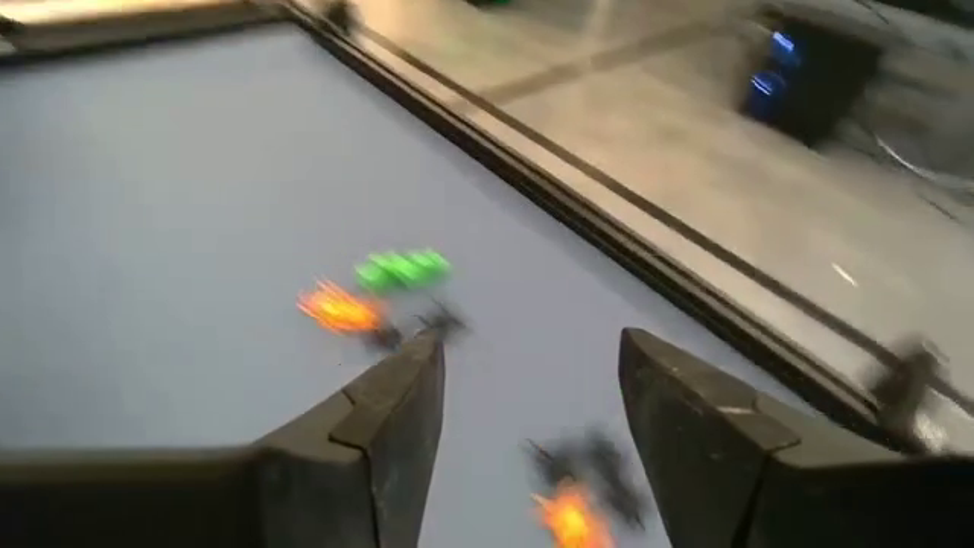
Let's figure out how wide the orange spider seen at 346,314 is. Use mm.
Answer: about 26 mm
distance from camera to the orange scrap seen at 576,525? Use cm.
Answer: about 23.2 cm
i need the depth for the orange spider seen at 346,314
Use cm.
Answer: about 30.1 cm
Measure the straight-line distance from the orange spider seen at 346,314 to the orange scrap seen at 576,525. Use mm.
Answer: about 173 mm
